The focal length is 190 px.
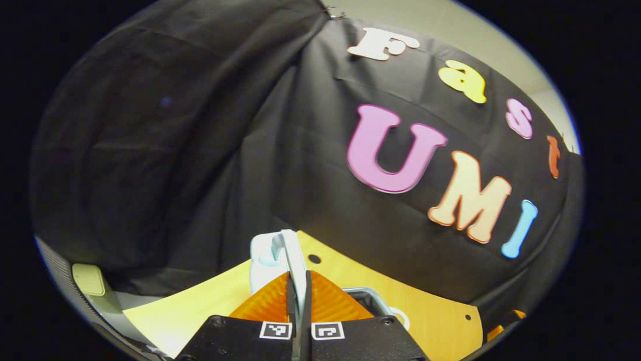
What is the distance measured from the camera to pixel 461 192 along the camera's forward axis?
537mm

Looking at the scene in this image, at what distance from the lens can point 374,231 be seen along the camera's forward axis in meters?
0.670

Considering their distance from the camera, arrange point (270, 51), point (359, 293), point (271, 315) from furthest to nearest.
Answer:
point (270, 51) > point (359, 293) > point (271, 315)

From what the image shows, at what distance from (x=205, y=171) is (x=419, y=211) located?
83.9 centimetres

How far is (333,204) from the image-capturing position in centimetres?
73.1

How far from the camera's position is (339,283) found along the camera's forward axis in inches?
21.04

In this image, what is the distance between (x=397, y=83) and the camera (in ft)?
1.978

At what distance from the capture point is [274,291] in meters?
0.097

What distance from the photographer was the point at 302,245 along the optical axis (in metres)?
0.699

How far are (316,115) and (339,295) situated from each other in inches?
29.28

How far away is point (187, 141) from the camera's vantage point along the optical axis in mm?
522

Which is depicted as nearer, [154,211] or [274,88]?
[154,211]

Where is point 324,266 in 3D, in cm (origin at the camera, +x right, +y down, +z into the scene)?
(2.0, 34.5, 60.6)

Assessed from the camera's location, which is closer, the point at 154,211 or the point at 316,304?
the point at 316,304

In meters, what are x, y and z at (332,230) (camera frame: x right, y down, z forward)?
(0.053, 0.233, 0.740)

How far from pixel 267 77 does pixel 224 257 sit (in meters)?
1.082

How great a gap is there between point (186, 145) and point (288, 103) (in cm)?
48.9

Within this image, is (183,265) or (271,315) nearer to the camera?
(271,315)

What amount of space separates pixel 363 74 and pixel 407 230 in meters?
0.720

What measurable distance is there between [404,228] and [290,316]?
65.3 cm

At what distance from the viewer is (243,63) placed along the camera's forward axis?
537 mm

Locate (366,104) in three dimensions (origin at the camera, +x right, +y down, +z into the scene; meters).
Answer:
(0.180, -0.332, 0.653)

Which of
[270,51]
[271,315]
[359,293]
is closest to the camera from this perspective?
[271,315]
